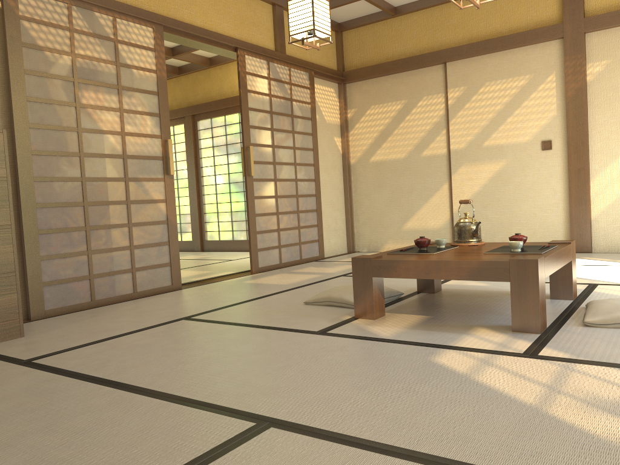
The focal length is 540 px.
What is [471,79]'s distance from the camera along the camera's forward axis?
20.1ft

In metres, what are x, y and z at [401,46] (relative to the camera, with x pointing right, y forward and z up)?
(1.12, 6.58, 2.28)

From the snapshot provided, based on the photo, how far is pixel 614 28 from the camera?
5.28 metres

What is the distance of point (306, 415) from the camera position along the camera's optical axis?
5.58 feet

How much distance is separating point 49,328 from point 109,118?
66.6 inches

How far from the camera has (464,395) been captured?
1.79 meters

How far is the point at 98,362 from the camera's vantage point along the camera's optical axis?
2.45 metres

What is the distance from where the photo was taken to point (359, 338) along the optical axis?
2.62 meters

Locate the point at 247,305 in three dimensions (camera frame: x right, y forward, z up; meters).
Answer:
(-0.42, 3.68, -0.50)

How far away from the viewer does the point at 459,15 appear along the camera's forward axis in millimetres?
6144

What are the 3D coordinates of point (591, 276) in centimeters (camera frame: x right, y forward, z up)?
(211, 403, -33)

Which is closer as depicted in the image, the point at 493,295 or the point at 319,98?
the point at 493,295

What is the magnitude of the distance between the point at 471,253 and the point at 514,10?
4.02 m

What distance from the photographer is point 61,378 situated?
2253 mm

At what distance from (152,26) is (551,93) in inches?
159

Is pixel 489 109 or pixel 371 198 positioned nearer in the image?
pixel 489 109

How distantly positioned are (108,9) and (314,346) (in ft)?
10.5

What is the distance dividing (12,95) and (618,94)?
533cm

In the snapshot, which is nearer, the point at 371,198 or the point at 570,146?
the point at 570,146

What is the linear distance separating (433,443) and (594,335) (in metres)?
1.35

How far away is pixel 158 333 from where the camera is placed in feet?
9.74

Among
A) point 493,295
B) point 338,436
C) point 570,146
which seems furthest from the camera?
point 570,146

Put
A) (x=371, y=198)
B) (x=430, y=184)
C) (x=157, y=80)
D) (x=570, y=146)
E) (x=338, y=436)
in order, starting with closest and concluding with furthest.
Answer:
(x=338, y=436) → (x=157, y=80) → (x=570, y=146) → (x=430, y=184) → (x=371, y=198)
